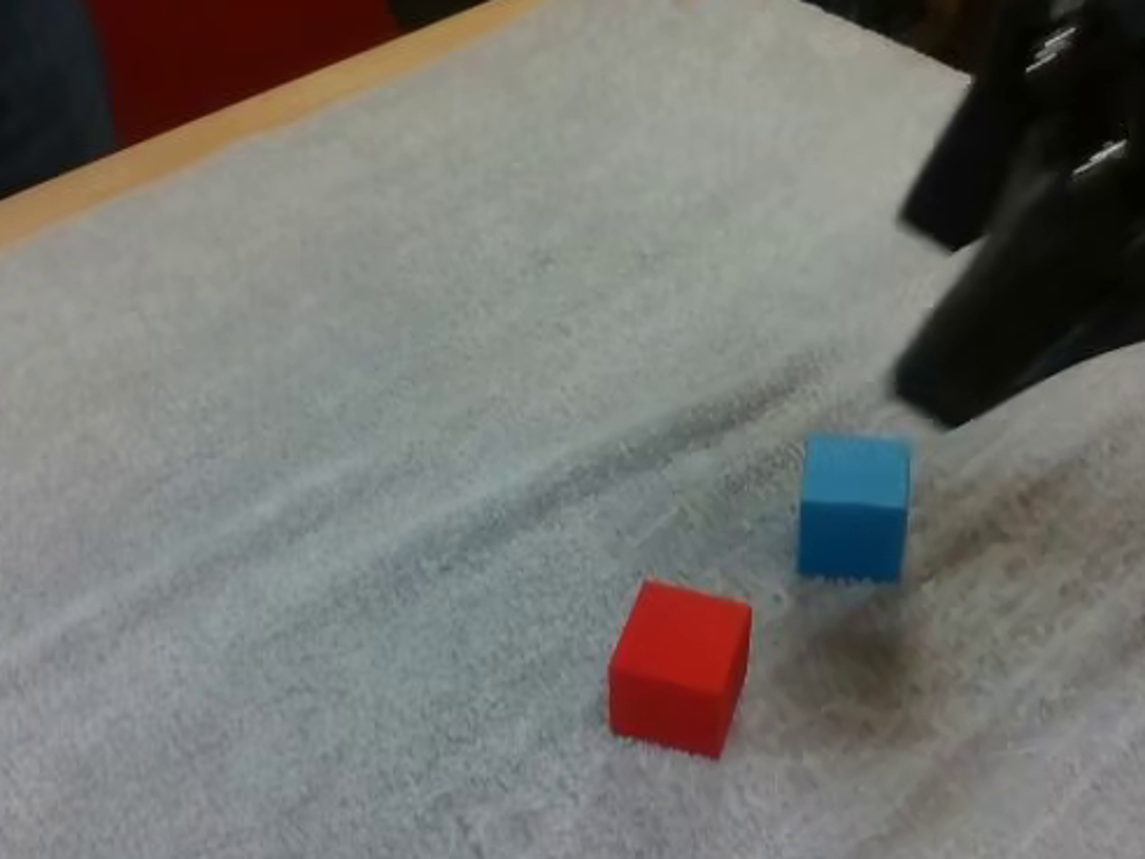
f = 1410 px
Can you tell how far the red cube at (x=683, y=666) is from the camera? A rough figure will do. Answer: 45 centimetres.
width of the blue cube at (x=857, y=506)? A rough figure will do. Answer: 4 centimetres.
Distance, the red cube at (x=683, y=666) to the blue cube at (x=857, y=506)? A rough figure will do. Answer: 10 centimetres.
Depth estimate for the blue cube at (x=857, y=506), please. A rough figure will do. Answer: 51 centimetres.
